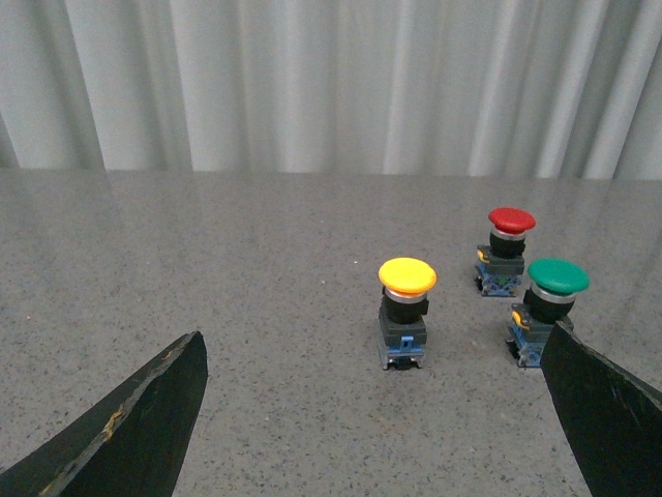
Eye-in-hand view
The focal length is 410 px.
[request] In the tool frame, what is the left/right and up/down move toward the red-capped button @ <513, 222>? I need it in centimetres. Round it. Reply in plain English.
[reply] Aligning the claw with the red-capped button @ <513, 222> in gripper coordinates takes 15 cm to the right and 8 cm down.
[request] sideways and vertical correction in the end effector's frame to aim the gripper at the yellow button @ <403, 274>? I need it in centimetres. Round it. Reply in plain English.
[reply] In gripper coordinates, pointing the fingers straight at the yellow button @ <403, 274> calls for a shift of 4 cm to the right and 8 cm down.
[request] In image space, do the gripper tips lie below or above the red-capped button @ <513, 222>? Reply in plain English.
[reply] The gripper tips appear below the red-capped button @ <513, 222> in the frame.
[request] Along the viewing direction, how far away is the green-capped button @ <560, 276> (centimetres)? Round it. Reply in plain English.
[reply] Looking through the camera, the green-capped button @ <560, 276> is about 27 cm away.
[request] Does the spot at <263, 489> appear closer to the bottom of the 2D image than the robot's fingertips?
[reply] Yes.
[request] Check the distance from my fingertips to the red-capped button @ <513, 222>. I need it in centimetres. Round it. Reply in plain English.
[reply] The straight-line distance between the gripper tips and the red-capped button @ <513, 222> is 29 cm.
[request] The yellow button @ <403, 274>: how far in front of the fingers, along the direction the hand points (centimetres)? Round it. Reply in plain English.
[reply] Along the gripper's pointing direction, the yellow button @ <403, 274> lies ahead of the fingertips by 15 cm.
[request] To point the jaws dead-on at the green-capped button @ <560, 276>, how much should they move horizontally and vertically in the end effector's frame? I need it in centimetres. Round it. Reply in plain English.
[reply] To center the green-capped button @ <560, 276> on the tool axis, the gripper moves 14 cm to the right and 8 cm down.
